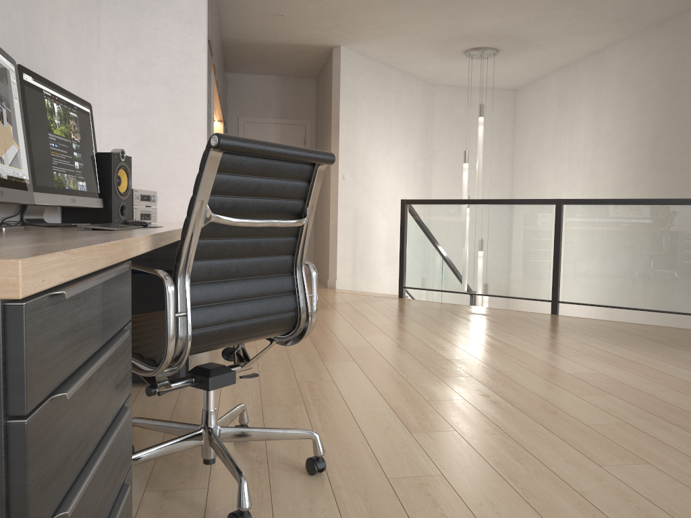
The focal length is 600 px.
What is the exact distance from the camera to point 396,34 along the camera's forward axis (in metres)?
6.15

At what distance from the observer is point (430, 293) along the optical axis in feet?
21.7

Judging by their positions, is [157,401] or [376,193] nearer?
[157,401]

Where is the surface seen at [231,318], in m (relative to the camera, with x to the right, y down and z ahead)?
(-0.31, 0.16, 1.62)

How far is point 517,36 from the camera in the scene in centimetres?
614

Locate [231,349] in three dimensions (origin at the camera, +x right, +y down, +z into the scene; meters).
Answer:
(-0.38, 0.30, 1.99)

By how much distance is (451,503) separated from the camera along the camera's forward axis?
1.69m

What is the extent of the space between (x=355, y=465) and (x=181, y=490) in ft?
1.80

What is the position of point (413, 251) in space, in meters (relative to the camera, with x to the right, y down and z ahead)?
(0.68, -0.07, 6.00)

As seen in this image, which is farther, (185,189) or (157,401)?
(185,189)

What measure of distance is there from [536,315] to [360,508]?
12.6 feet

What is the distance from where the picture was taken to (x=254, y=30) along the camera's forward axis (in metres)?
6.12

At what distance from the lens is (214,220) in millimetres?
1479

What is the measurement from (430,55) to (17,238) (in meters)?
6.46

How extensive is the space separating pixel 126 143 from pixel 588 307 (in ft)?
17.6

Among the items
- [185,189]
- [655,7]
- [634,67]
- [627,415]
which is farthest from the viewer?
[634,67]

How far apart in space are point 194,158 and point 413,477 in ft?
7.85

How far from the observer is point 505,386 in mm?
2896

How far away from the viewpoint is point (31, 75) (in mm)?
2048

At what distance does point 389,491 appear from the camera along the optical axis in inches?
69.3

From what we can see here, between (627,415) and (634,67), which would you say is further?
(634,67)

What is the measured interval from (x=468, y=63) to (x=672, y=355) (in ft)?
15.4

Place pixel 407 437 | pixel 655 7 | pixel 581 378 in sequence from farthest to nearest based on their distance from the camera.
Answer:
pixel 655 7 → pixel 581 378 → pixel 407 437
